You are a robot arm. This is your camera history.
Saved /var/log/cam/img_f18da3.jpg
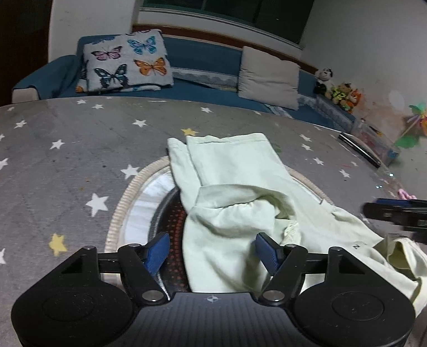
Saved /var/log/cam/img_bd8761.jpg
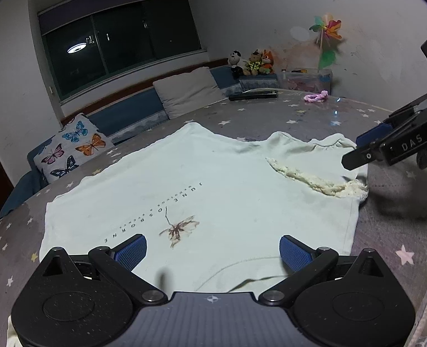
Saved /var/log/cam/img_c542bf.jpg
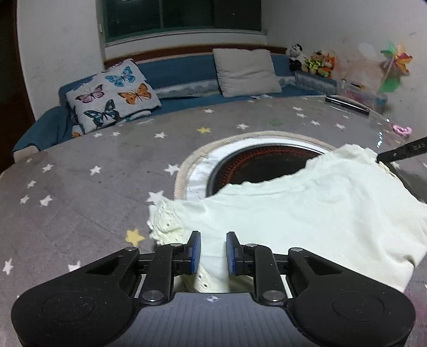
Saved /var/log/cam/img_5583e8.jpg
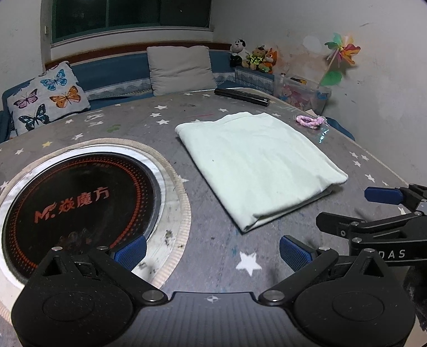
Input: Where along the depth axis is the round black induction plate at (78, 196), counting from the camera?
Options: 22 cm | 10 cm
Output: 22 cm
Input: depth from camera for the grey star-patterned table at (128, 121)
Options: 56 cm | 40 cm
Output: 40 cm
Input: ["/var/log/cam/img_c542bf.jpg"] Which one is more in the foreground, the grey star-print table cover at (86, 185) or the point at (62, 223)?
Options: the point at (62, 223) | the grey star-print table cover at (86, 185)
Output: the point at (62, 223)
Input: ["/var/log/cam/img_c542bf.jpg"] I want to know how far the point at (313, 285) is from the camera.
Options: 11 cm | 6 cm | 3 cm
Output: 6 cm
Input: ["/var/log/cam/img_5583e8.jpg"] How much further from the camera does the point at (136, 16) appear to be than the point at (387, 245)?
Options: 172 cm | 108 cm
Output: 172 cm
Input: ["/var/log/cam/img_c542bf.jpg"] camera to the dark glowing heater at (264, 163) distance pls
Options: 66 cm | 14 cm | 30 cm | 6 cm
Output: 30 cm
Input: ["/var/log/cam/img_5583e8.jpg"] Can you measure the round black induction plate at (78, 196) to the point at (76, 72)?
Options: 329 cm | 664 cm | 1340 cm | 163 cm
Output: 163 cm
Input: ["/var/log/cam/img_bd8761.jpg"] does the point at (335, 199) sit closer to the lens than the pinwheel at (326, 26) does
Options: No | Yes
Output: Yes
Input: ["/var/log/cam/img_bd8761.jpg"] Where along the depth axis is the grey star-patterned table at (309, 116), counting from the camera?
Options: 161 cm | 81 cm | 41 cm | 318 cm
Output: 41 cm
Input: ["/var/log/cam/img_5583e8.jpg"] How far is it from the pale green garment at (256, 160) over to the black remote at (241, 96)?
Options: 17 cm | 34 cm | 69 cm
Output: 34 cm
